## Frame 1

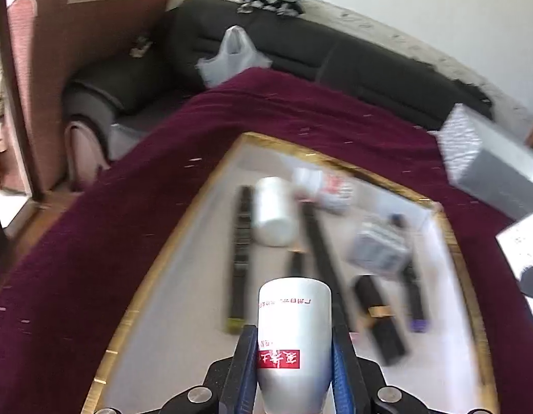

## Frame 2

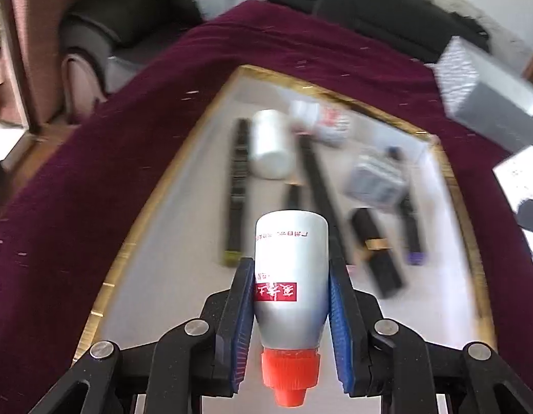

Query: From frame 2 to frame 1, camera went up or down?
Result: up
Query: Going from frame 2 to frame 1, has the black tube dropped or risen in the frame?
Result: dropped
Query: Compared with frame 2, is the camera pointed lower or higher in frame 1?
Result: higher
